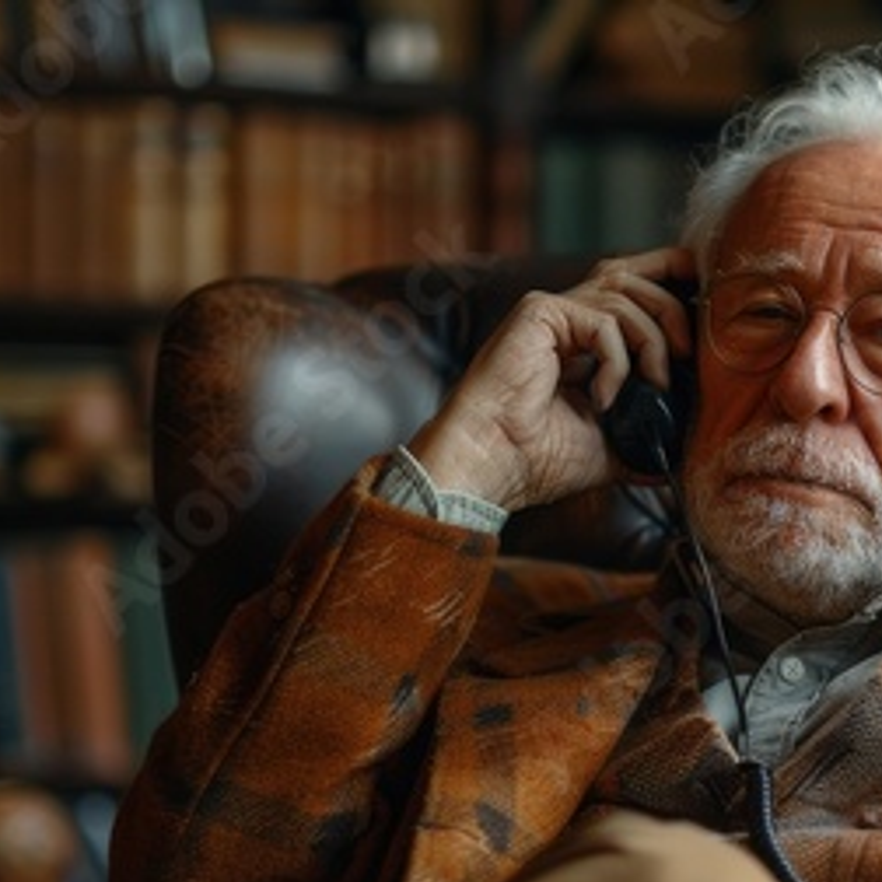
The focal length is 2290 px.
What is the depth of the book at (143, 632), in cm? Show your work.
Edges: (129, 533), (151, 738)
Actual span ≈ 28.6 cm
Span in the image = sqrt((151 - 129)^2 + (738 - 533)^2) = 206 px
Depth = focal length * actual span / span in the image = 2290 * 28.6 / 206 = 317.9 cm
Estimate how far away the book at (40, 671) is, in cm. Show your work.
Edges: (30, 544), (46, 768)
Actual span ≈ 31.0 cm
Span in the image = sqrt((46 - 30)^2 + (768 - 544)^2) = 225 px
Depth = focal length * actual span / span in the image = 2290 * 31.0 / 225 = 315.5 cm
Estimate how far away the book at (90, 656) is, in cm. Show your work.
Edges: (79, 534), (100, 778)
Actual span ≈ 33.9 cm
Span in the image = sqrt((100 - 79)^2 + (778 - 534)^2) = 245 px
Depth = focal length * actual span / span in the image = 2290 * 33.9 / 245 = 316.9 cm
